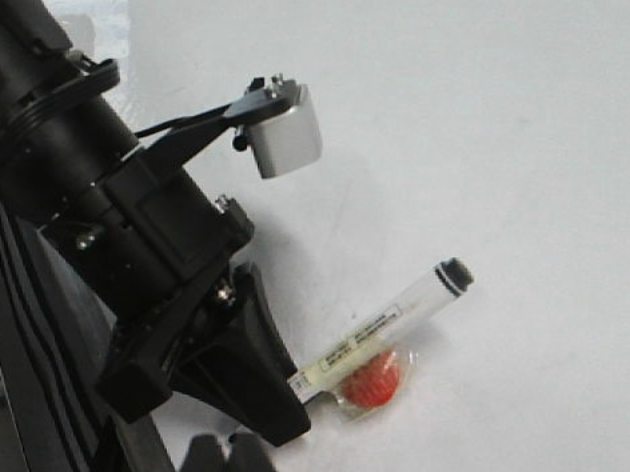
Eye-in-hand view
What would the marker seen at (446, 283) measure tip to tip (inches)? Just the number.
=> 3.6
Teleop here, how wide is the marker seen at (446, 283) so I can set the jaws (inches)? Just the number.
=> 0.6
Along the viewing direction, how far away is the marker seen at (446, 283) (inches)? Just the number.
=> 10.5
